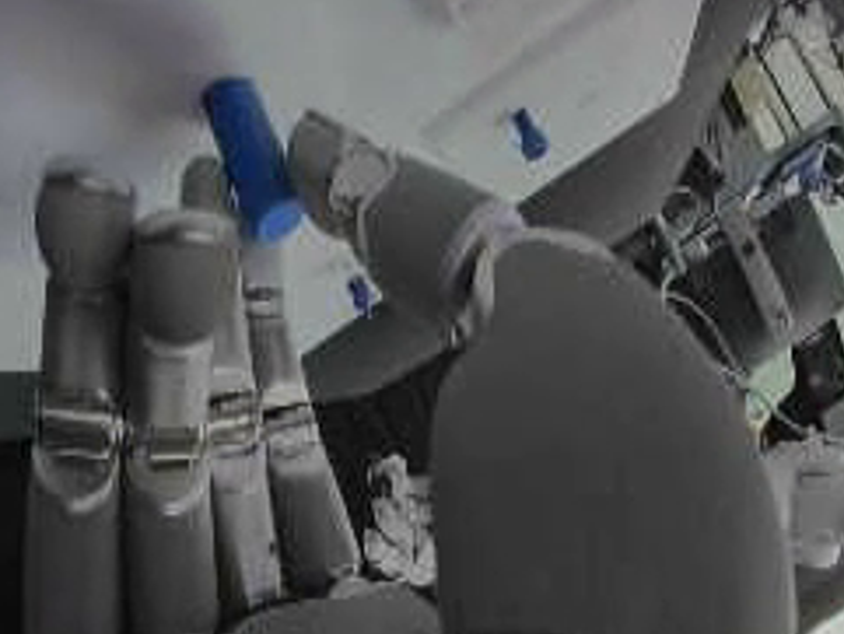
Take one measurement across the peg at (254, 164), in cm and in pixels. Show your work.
Physical size: about 4.1 cm
Edges: (225, 77), (279, 240)
Size in the image = sqrt((279 - 225)^2 + (240 - 77)^2) = 172 px
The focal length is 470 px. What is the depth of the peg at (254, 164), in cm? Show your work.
Depth = focal length * physical size / size in the image = 470 * 4.1 / 172 = 11.2 cm
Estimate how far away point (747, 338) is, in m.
1.072
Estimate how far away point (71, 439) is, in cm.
7.3
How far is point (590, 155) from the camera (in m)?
0.330
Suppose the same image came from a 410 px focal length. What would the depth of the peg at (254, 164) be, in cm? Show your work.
Depth = focal length * physical size / size in the image = 410 * 4.1 / 172 = 9.8 cm
